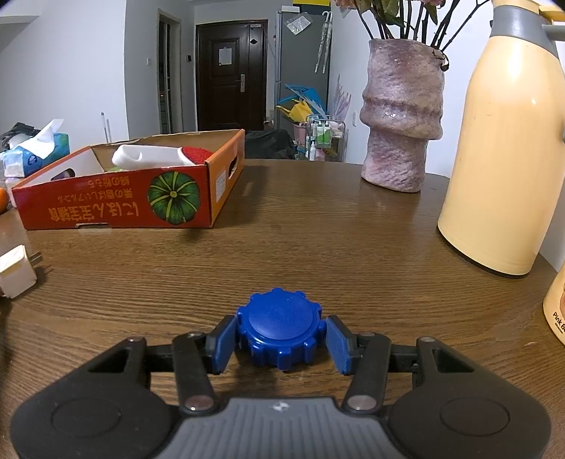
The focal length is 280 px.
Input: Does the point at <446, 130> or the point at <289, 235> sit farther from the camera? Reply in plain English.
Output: As for the point at <446, 130> and the point at <289, 235>, the farther away is the point at <446, 130>.
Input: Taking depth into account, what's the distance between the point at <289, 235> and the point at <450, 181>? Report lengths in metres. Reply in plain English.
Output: The segment joining the point at <289, 235> and the point at <450, 181> has a length of 0.202 meters.
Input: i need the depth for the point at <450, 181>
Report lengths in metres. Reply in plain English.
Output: In this image, the depth of the point at <450, 181> is roughly 0.280 meters.
